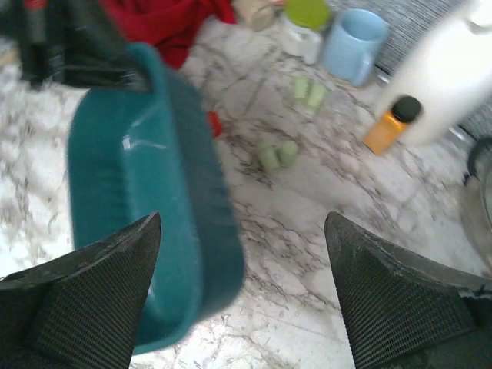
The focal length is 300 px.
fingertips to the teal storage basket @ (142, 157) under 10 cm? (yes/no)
no
